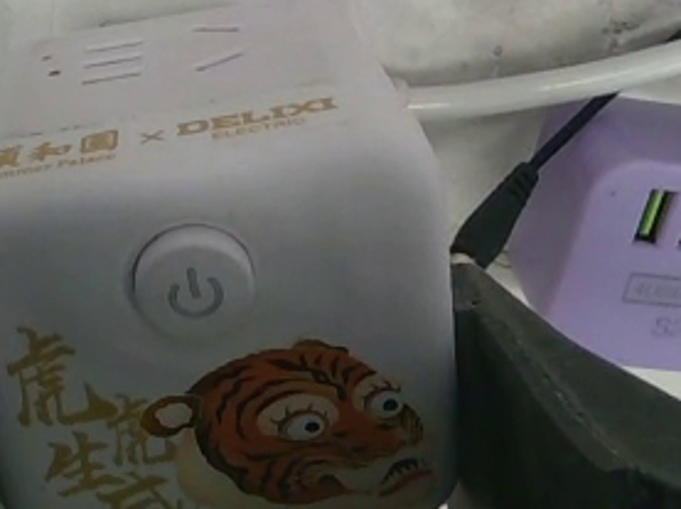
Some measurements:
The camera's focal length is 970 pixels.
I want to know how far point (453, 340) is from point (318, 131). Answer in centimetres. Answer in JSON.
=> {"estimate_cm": 3.2}
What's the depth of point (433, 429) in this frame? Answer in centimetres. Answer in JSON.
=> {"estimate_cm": 12.0}
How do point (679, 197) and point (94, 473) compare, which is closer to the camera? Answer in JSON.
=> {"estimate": "point (94, 473)"}
